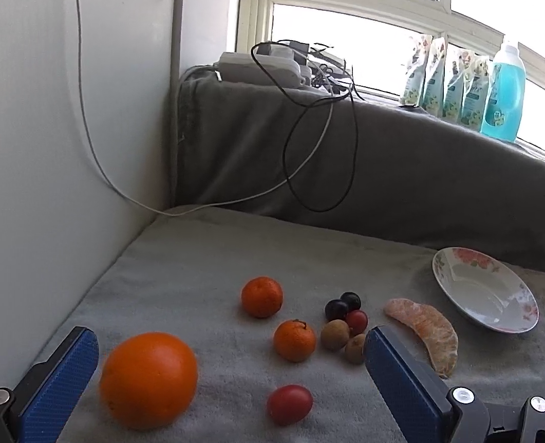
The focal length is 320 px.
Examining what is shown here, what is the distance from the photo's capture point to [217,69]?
0.444 metres

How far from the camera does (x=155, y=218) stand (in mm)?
443

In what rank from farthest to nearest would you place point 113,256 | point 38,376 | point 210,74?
point 210,74, point 113,256, point 38,376

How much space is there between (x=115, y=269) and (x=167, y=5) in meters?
0.361

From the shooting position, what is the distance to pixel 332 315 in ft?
0.994

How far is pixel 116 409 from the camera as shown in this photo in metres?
0.152

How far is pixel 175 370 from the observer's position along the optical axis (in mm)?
175

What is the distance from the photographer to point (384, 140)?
0.430 m

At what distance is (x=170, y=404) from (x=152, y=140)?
344 mm

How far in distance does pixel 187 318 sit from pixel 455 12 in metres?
1.371

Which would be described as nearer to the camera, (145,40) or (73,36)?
(73,36)

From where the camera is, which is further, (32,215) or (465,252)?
(465,252)

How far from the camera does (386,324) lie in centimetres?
30.8

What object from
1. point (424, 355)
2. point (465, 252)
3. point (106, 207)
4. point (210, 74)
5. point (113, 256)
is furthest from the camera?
point (210, 74)

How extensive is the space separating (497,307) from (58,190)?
530 mm

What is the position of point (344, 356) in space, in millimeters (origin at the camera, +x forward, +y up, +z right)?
(266, -122, 69)

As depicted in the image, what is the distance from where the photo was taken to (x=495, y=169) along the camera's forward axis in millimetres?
423

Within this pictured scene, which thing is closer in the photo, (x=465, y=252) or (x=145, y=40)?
(x=145, y=40)

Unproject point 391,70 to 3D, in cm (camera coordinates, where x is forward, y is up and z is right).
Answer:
(106.2, 57.8, 47.3)

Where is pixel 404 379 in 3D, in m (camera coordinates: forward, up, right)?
(0.077, -0.044, 0.039)

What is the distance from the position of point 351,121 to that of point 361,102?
0.110ft

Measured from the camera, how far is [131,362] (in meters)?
0.164

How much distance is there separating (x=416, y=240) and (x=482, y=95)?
560mm
